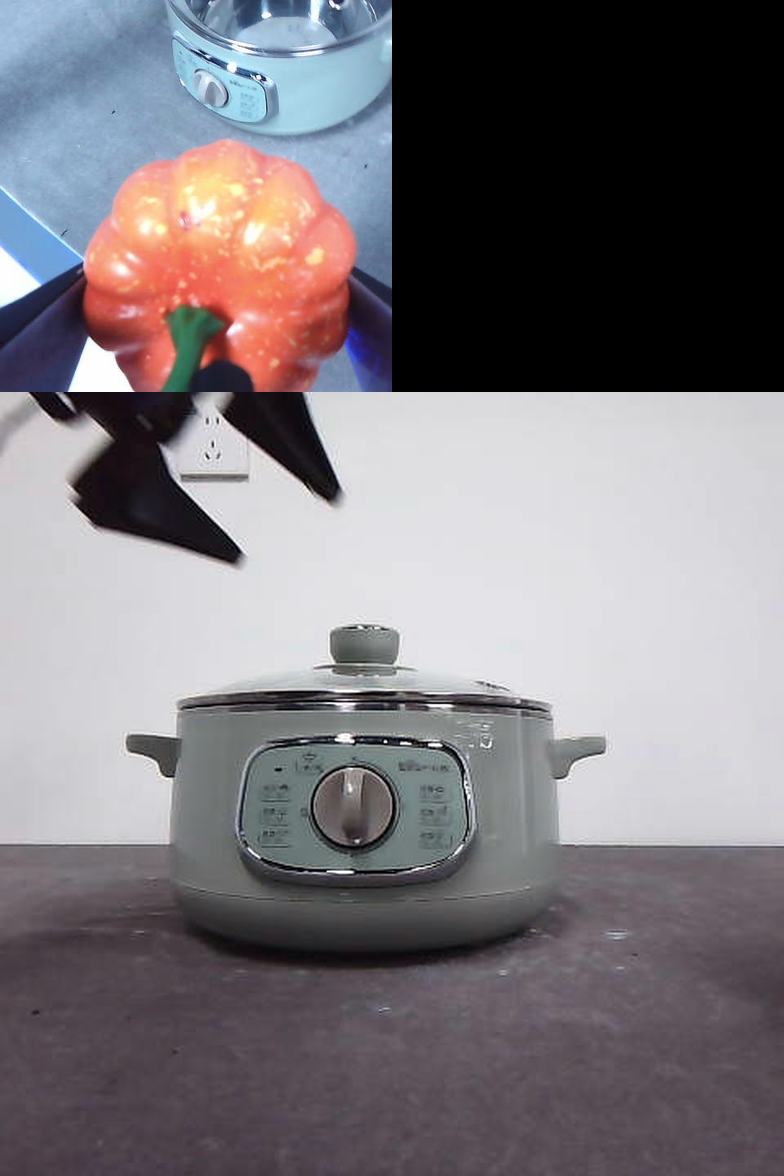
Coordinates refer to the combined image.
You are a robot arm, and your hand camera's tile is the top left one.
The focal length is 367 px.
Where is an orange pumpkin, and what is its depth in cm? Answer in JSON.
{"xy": [221, 261], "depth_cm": 9.2}
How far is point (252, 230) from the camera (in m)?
0.090
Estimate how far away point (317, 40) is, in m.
0.451
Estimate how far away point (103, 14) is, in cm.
53.1
